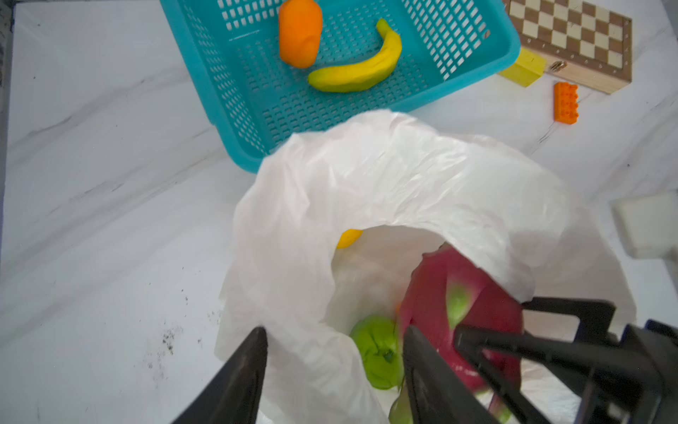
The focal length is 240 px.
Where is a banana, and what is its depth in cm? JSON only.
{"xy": [356, 77], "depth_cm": 32.7}
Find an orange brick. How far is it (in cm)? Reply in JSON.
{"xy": [566, 115], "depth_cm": 38.2}
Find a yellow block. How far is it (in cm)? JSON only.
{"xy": [526, 71], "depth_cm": 37.3}
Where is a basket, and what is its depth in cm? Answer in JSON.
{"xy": [262, 103], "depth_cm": 33.7}
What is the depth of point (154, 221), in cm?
29.9
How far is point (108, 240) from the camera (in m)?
0.290
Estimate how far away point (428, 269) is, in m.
0.189
